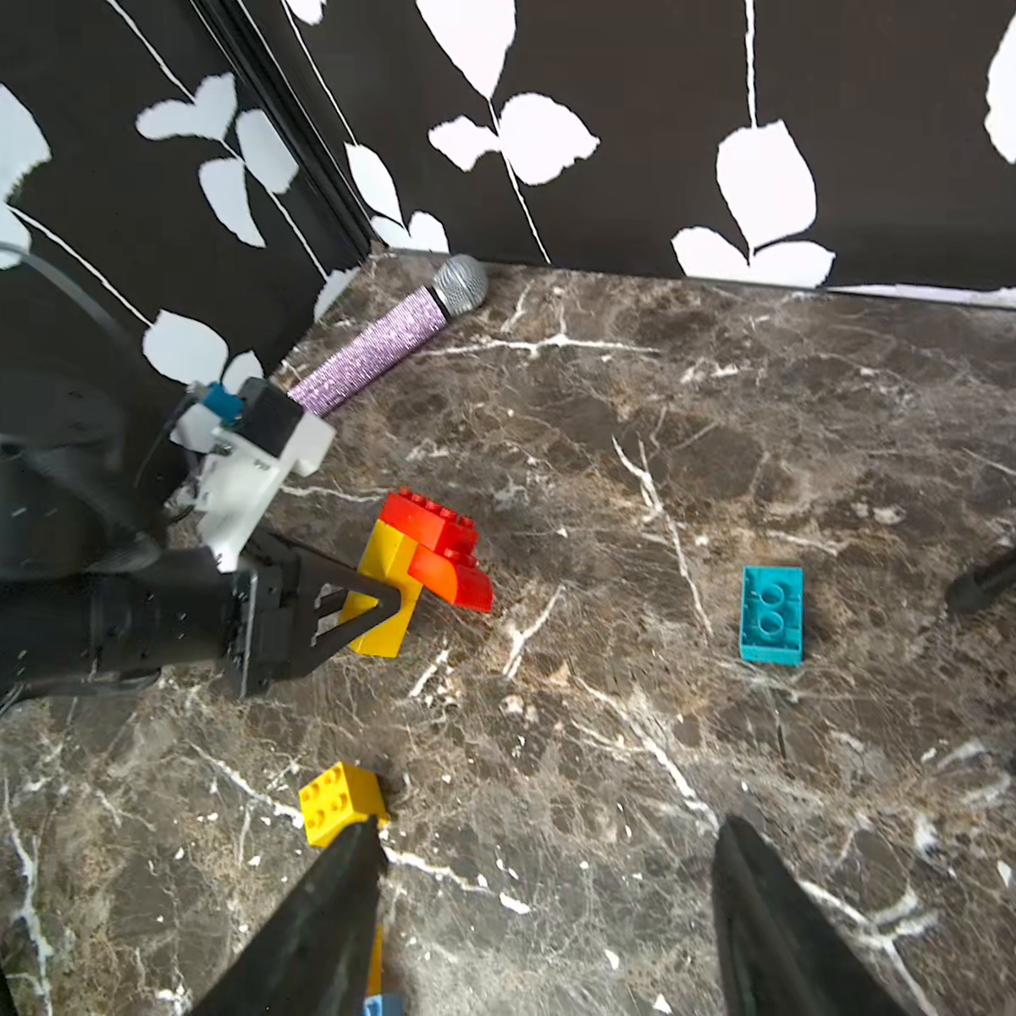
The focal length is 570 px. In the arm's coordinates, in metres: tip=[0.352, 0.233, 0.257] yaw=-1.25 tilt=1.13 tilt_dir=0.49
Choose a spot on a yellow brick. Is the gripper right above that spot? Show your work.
Yellow brick: pixel (342, 795)
Spot straight below the gripper: (700, 934)
Error right in the image ≈ -0.192 m
Error up in the image ≈ 0.063 m
Image right, in the arm's axes = (cos(yaw), sin(yaw)) = (cos(-1.25), sin(-1.25)) = (0.315, -0.949)
Image up, in the arm's axes = (-sin(yaw), cos(yaw)) = (0.949, 0.315)
Move = error right × image right + error up × image up = -0.192 × (0.315, -0.949) + 0.063 × (0.949, 0.315) = (-0.001, 0.202) m
New position = tip + move = (0.352, 0.233) + (-0.001, 0.202) = (0.351, 0.435) m
Length of the move = √((-0.001)² + 0.202²) = 0.202 m
Lined up (within 0.02 m)? 0.202 ≥ 0.02, so no
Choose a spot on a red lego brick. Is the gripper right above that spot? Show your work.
Red lego brick: pixel (450, 573)
Spot straight below the gripper: (700, 934)
Error right in the image ≈ -0.111 m
Error up in the image ≈ 0.164 m
Image right, in the arm's axes = (cos(yaw), sin(yaw)) = (cos(-1.25), sin(-1.25)) = (0.315, -0.949)
Image up, in the arm's axes = (-sin(yaw), cos(yaw)) = (0.949, 0.315)
Move = error right × image right + error up × image up = -0.111 × (0.315, -0.949) + 0.164 × (0.949, 0.315) = (0.121, 0.157) m
New position = tip + move = (0.352, 0.233) + (0.121, 0.157) = (0.473, 0.390) m
Length of the move = √(0.121² + 0.157²) = 0.198 m
Lined up (within 0.02 m)? 0.198 ≥ 0.02, so no
